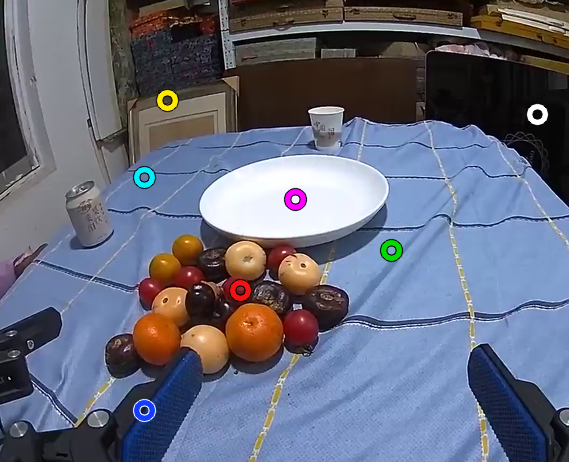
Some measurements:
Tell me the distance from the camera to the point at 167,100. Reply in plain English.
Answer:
Maybe 1541 millimeters.
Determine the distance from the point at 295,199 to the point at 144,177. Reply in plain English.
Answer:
About 377 millimeters.
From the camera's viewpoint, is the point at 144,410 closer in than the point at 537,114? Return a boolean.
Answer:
True
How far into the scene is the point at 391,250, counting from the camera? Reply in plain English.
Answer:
Somewhere near 360 millimeters.
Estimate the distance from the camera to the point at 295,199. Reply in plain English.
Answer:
It's 480 millimeters away.
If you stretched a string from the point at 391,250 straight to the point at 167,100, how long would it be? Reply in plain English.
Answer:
1556 millimeters
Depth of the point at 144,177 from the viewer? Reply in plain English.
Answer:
Roughly 666 millimeters from the viewpoint.
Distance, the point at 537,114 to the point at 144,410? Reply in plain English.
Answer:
I get 1656 millimeters.
